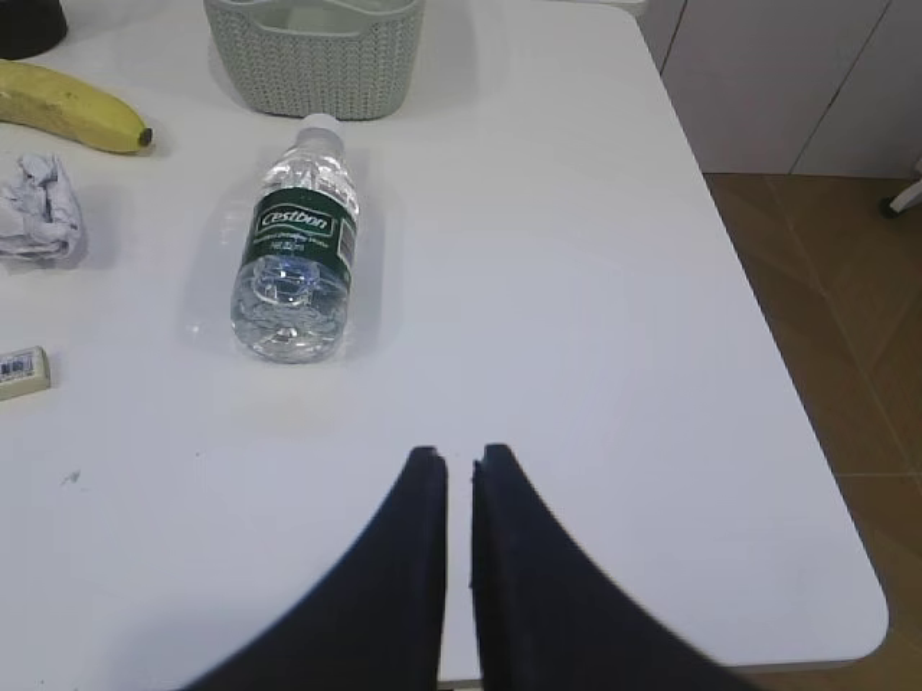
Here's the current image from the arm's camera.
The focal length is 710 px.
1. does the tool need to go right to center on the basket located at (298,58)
Nope.
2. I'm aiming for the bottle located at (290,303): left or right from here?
Left.
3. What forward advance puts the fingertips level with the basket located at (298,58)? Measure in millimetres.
Around 417 mm.
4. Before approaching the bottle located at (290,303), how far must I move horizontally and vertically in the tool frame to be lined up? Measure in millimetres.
80 mm left; 67 mm down.
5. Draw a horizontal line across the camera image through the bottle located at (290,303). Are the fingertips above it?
Nope.
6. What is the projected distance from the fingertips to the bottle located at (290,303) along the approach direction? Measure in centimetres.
Around 23.0 cm.
